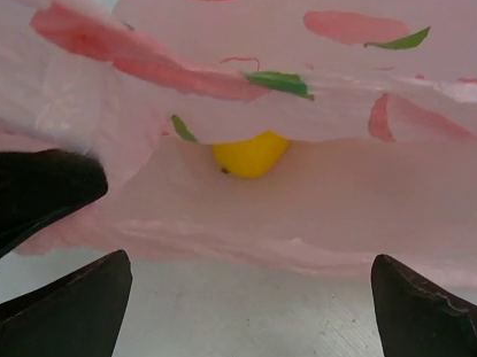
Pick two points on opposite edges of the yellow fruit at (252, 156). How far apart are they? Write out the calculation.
Real span ≈ 5.7 cm
Endpoints: (220, 165), (288, 147)
Span in the image = √((288 − 220)² + (165 − 147)²) = 70 px
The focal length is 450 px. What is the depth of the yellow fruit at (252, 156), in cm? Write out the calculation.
Distance = focal length × real span / span in the image = 450 × 5.7 / 70 = 36.6 cm
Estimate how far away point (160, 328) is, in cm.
35.1
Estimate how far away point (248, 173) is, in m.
0.36
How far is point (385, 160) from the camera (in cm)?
37.3
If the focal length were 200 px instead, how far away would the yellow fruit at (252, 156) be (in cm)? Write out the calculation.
Distance = focal length × real span / span in the image = 200 × 5.7 / 70 = 16.3 cm
